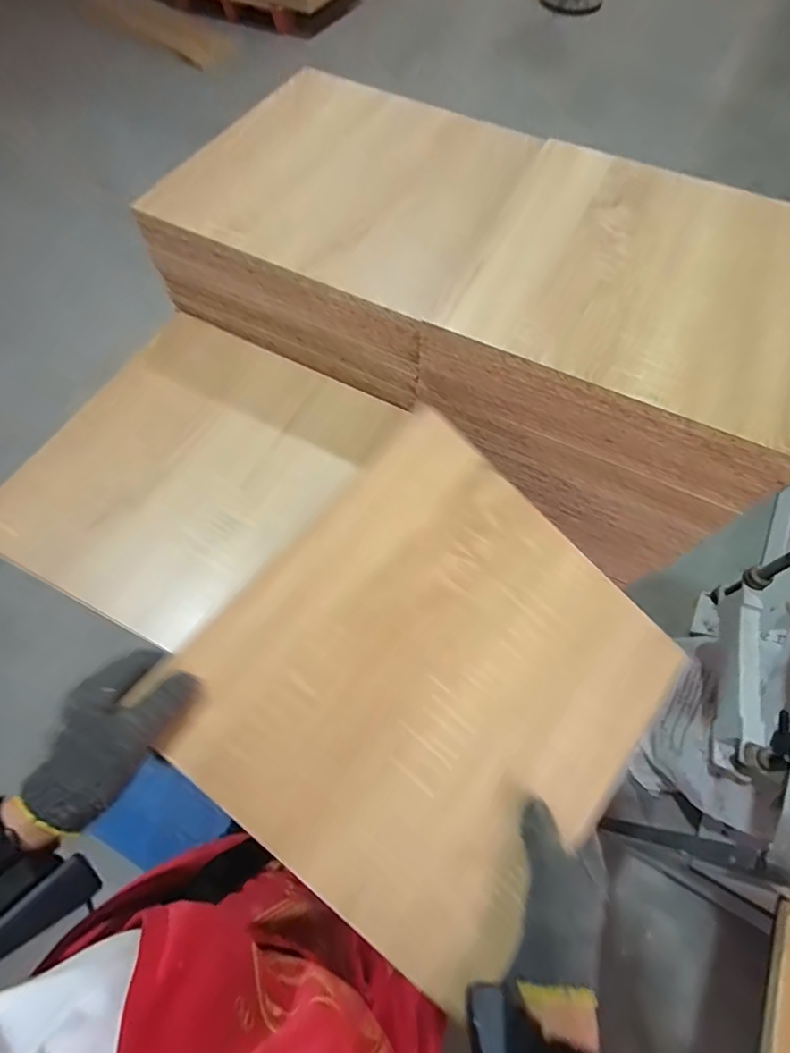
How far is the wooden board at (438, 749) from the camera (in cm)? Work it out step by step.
Edges: (173, 651), (505, 972)
Real size ≈ 40.1 cm
Apparent size = sqrt((505 - 173)^2 + (972 - 651)^2) = 462 px
Focal length ≈ 500 px
Depth = focal length * real size / apparent size = 500 * 40.1 / 462 = 43.4 cm
